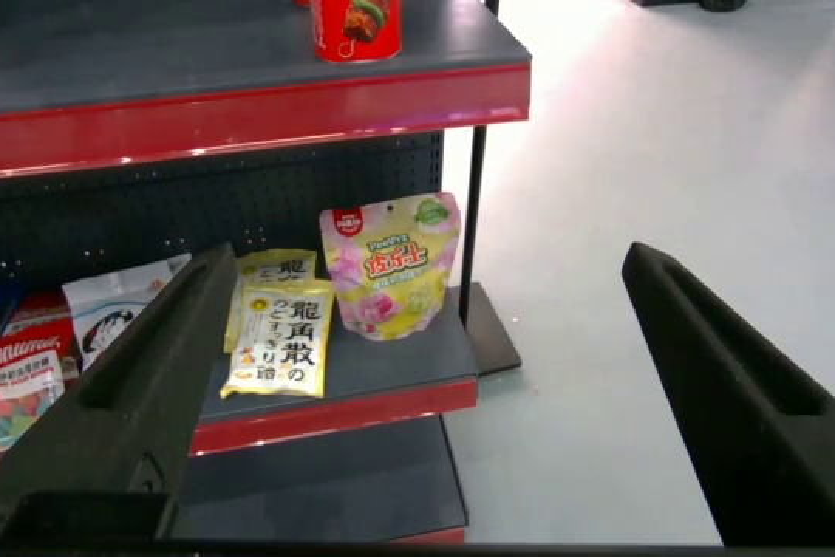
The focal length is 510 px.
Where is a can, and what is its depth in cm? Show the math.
Location: (356, 23)
Endpoints: (314, 31), (401, 31)
Span in pixels = 401 − 314 = 87 px
Actual span ≈ 6.0 cm
Depth = focal length × actual span ÷ span in pixels = 510 × 6.0 ÷ 87 = 35.2 cm
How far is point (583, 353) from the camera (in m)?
1.341
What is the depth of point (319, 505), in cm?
95.5
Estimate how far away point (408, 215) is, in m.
0.608
